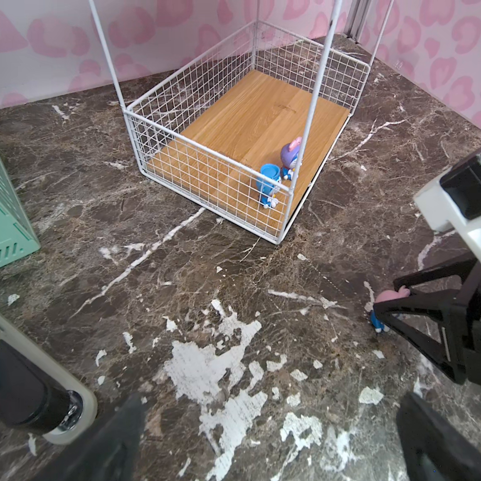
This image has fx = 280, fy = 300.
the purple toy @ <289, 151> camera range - 336 millimeters
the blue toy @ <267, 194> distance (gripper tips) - 247 millimeters
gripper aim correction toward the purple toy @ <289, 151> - right 26 millimeters; up 33 millimeters
